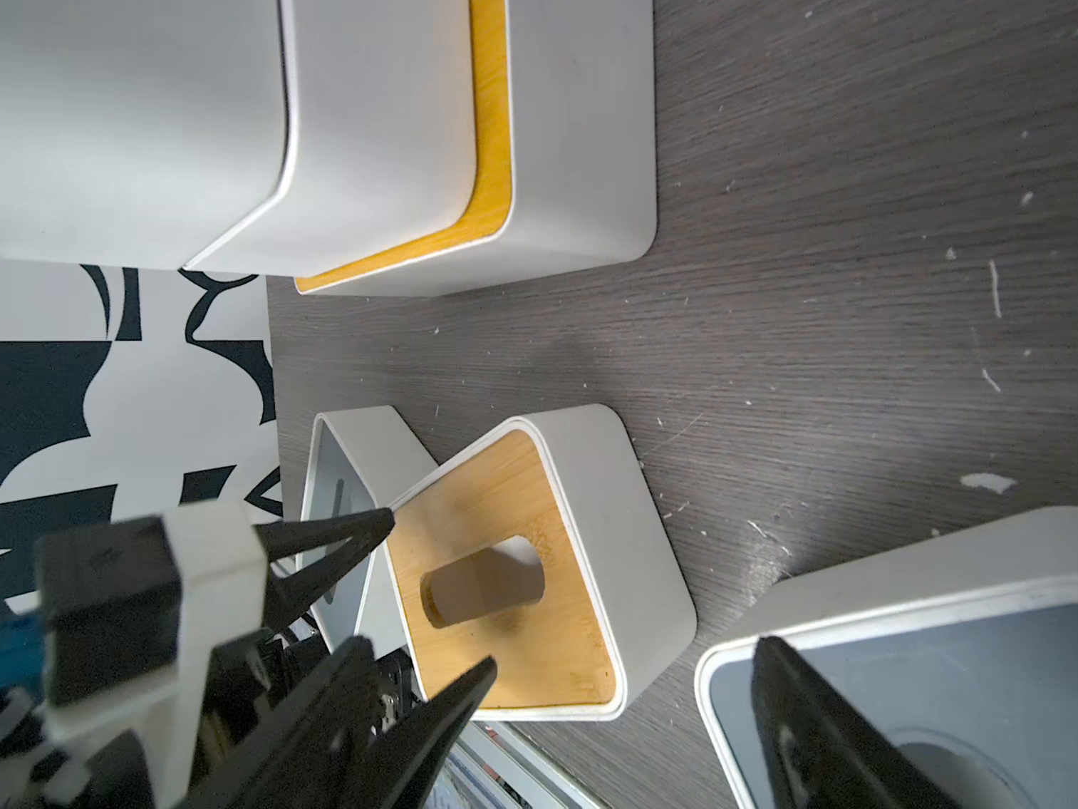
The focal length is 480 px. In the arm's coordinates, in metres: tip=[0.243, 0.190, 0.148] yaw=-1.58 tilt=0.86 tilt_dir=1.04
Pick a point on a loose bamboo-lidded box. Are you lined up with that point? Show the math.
Loose bamboo-lidded box: at (501, 621)
Where the gripper would land, going straight down: (814, 502)
Gap right in the picture ≈ -0.118 m
Gap up in the picture ≈ -0.068 m
Picture right, in the arm's axes = (cos(yaw), sin(yaw)) = (cos(-1.58), sin(-1.58)) = (-0.009, -1.000)
Picture up, in the arm's axes = (-sin(yaw), cos(yaw)) = (1.000, -0.009)
Move = gap right × picture right + gap up × picture up = -0.118 × (-0.009, -1.000) + (-0.068) × (1.000, -0.009) = (-0.067, 0.119) m
New position = tip + move = (0.243, 0.190) + (-0.067, 0.119) = (0.176, 0.309) m
Length of the move = √((-0.067)² + 0.119²) = 0.137 m
Lined up (within 0.02 m)? 0.137 ≥ 0.02, so no
